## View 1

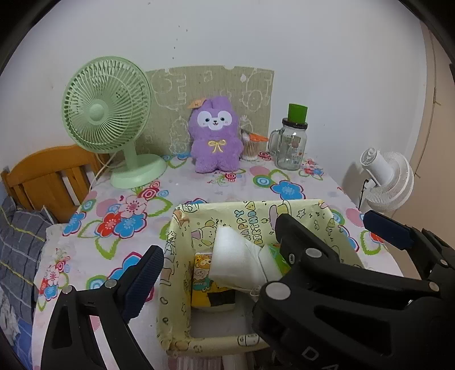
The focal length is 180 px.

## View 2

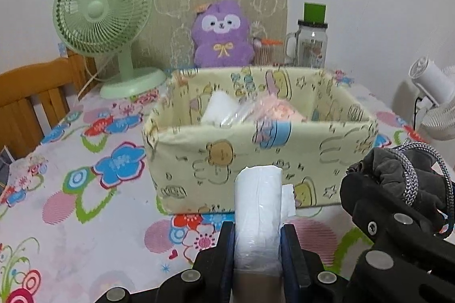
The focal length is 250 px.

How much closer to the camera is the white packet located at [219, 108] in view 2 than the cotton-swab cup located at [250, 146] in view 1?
221 mm
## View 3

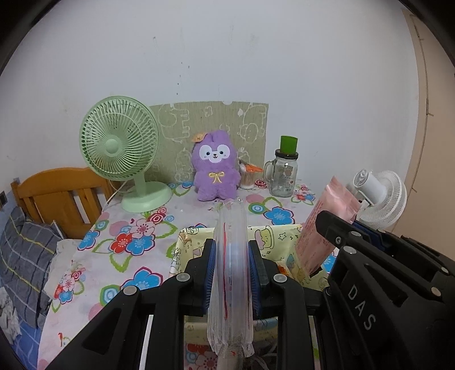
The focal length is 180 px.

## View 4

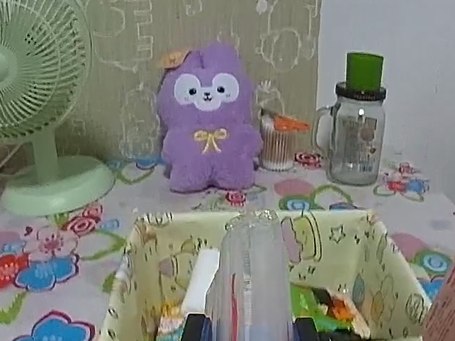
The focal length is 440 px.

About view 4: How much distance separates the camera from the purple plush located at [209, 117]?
575 mm
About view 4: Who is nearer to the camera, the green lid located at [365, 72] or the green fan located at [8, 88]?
the green fan
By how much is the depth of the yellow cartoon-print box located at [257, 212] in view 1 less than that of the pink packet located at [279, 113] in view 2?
73 mm
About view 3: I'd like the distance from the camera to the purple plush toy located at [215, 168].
489 mm
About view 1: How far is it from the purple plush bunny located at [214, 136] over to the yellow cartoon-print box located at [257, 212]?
275 mm
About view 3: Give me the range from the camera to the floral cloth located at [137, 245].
346 mm
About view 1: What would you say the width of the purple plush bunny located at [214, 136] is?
126 mm
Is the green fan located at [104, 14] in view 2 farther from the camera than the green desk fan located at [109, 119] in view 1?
yes
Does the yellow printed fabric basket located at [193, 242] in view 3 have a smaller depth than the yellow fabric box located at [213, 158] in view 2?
no
